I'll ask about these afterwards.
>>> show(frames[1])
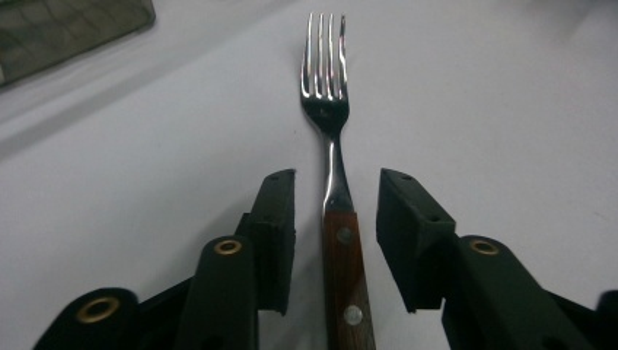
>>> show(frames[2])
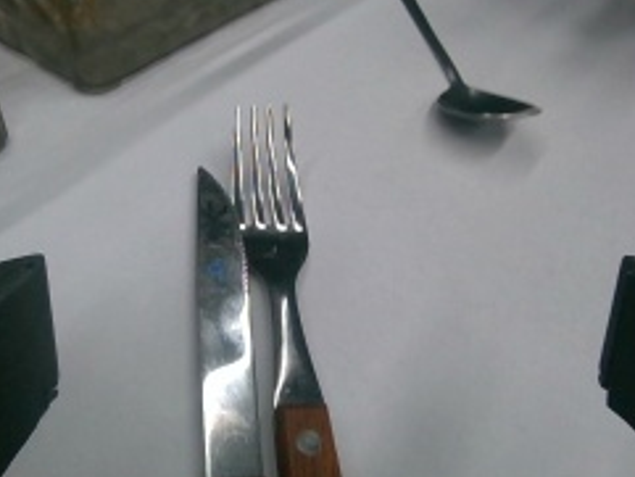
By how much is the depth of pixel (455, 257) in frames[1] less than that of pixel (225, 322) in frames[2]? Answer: 0.09 m
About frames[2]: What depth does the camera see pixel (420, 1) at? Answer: about 0.32 m
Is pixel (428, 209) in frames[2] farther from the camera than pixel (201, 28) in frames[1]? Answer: yep
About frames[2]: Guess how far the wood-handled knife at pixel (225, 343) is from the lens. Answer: about 0.15 m
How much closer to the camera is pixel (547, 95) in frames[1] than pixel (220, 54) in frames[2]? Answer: 0.06 m
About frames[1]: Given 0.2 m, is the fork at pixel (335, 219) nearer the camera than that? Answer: yep
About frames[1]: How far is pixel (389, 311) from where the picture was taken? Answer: about 0.12 m
